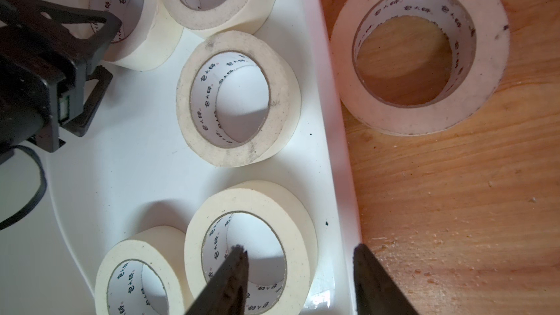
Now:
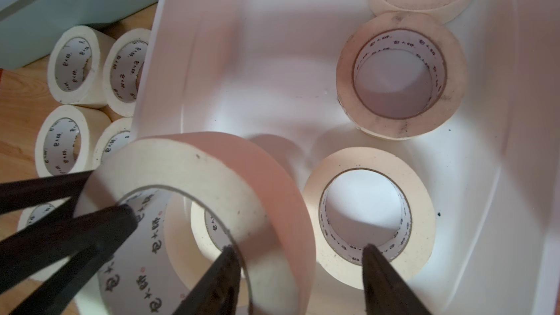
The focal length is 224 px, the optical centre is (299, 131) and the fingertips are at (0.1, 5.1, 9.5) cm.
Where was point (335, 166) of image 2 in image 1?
[205, 220]
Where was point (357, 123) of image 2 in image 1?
[213, 164]
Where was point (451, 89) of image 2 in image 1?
[277, 92]
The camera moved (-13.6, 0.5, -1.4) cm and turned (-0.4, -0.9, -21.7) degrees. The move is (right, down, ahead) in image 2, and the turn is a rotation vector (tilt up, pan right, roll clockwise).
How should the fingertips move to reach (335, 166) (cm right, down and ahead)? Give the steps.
Match in image 1: (205, 220)
Lens distortion: small
Corrected for the turn = (205, 220) rotated by (0.4, 0.9, 21.7) degrees = (184, 178)
Parallax in x = 184 - 335 = -151 px
Pixels from centre = 184 - 299 = -115 px
Depth = (focal length * move right - pixels from centre * move ahead) / parallax = (224 * (-13.6) - (-115) * (-1.4)) / (-151) = (-3046.4 - 161) / (-151) = -3207.4 / (-151) = 21.2 cm
Right of the camera ≈ 3.4 cm
Down from the camera ≈ 3.1 cm
From the fingertips = (right, down, depth) - fingertips = (3.4, 3.1, 21.2) - (0.1, 5.1, 9.5) = (3.3, -2.0, 11.7) cm
Between the fingers? no
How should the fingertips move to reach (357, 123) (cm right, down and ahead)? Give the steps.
Match in image 1: (213, 164)
Lens distortion: small
Corrected for the turn = (213, 164) rotated by (0.4, 0.9, 21.7) degrees = (211, 129)
Parallax in x = 211 - 357 = -146 px
Pixels from centre = 211 - 299 = -88 px
Depth = (focal length * move right - pixels from centre * move ahead) / parallax = (224 * (-13.6) - (-88) * (-1.4)) / (-146) = (-3046.4 - 123.2) / (-146) = -3169.6 / (-146) = 21.7 cm
Right of the camera = (x - centre x) * depth / focal length = (357 - 299) * 21.7 / 224 = 5.6 cm
Down from the camera = (y - centre y) * depth / focal length = (123 - 131) * 21.7 / 224 = -0.8 cm
From the fingertips = (right, down, depth) - fingertips = (5.6, -0.8, 21.7) - (0.1, 5.1, 9.5) = (5.5, -5.9, 12.2) cm
Between the fingers? no
